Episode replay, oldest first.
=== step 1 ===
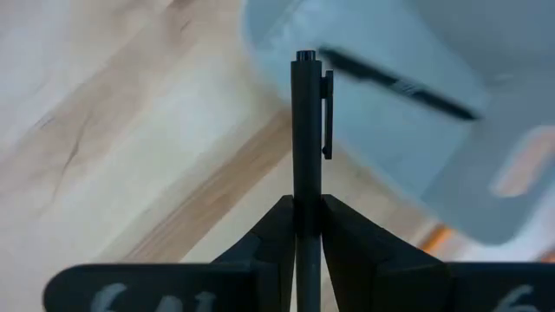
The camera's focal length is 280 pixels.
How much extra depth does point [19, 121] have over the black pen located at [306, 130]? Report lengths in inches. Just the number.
3.4
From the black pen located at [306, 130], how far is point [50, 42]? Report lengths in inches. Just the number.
7.5
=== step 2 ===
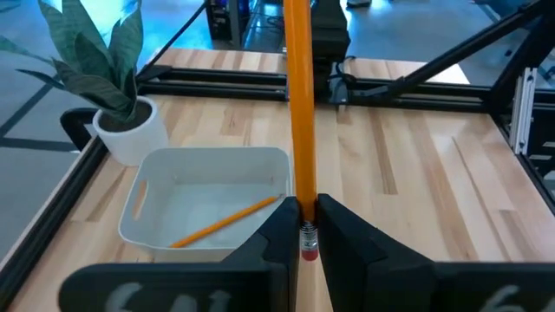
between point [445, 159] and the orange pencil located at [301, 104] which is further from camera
point [445, 159]
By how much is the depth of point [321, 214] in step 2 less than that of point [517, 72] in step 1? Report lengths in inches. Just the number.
4.4
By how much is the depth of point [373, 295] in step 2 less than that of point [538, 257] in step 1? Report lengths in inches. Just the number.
8.3
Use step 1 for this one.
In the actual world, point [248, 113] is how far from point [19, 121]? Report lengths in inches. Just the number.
5.8
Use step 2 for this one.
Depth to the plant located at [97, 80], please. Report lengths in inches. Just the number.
13.1
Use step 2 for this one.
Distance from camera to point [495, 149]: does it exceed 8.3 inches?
Yes
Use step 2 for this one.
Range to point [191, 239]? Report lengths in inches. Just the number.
14.8
